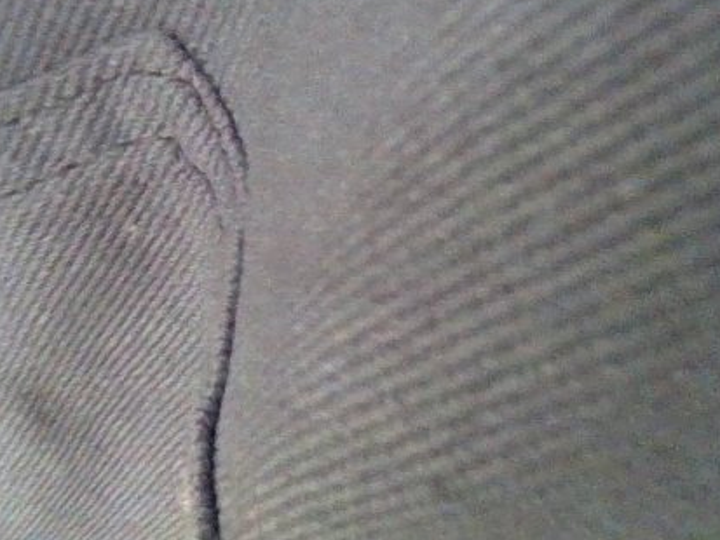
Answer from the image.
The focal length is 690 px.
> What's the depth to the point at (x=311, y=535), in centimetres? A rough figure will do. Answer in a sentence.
From where the picture was taken, the point at (x=311, y=535) is about 6 centimetres away.
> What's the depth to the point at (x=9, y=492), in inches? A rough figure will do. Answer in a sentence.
From the viewpoint of this photo, the point at (x=9, y=492) is 4 inches away.
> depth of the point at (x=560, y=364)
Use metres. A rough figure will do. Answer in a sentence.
The camera is separated from the point at (x=560, y=364) by 0.05 metres.
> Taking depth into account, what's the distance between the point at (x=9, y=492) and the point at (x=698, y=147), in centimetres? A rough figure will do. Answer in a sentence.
The estimated distance from the point at (x=698, y=147) to the point at (x=9, y=492) is 12 centimetres.
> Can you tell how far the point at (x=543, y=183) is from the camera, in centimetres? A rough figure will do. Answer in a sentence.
The z-distance from the camera to the point at (x=543, y=183) is 5 centimetres.
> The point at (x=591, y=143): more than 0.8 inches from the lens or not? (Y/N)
Y
